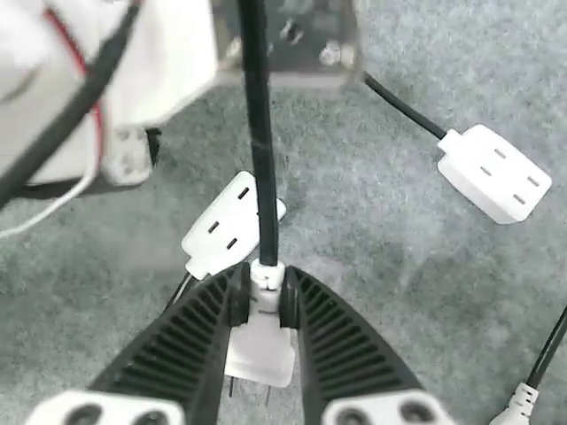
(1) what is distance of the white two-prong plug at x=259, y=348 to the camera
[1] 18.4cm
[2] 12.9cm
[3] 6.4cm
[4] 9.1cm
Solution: [2]
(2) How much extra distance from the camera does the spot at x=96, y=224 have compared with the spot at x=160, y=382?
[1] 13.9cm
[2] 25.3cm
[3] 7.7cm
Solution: [1]
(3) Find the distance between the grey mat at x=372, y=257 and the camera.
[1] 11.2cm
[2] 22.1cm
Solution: [2]
